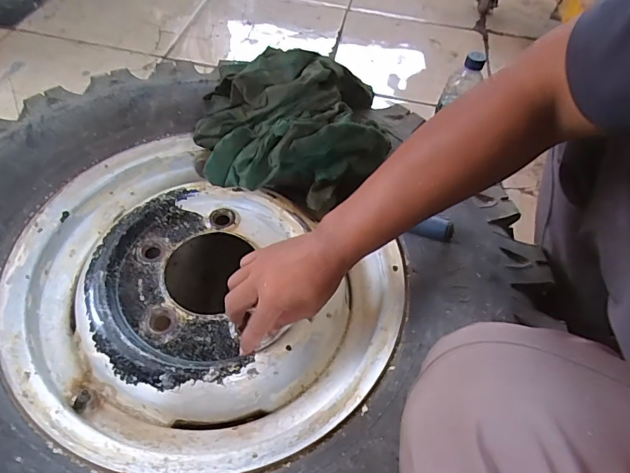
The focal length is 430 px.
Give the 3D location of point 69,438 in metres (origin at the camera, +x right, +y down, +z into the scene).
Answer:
(-0.216, 0.178, 0.367)

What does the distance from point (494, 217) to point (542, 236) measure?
66 mm

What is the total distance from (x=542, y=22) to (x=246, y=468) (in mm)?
1472

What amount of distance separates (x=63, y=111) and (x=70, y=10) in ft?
2.556

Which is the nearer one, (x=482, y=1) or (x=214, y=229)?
(x=214, y=229)

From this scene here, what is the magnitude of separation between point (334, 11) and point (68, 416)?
1311 millimetres

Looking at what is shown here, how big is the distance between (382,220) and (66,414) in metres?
0.338

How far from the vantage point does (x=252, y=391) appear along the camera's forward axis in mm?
425

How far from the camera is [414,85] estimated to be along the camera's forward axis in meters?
1.004

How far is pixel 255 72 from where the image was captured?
531mm

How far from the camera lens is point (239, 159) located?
1.703 feet

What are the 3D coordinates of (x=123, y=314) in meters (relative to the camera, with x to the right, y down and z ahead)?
(-0.211, 0.086, 0.462)

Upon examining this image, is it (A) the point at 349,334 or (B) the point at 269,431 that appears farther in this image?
(A) the point at 349,334

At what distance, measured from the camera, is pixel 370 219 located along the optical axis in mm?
386

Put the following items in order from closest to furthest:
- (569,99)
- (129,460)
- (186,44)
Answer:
(569,99) → (129,460) → (186,44)

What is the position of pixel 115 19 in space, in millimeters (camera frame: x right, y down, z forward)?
(-514, -557, 1078)

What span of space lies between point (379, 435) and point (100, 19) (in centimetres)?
119.6

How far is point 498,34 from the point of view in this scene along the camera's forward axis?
4.027 feet

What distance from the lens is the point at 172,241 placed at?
1.735 ft

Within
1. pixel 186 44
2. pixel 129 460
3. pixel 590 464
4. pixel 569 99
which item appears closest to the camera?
pixel 590 464

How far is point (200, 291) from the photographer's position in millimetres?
656

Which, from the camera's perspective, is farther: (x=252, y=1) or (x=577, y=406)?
(x=252, y=1)

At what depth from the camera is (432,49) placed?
1.162 metres
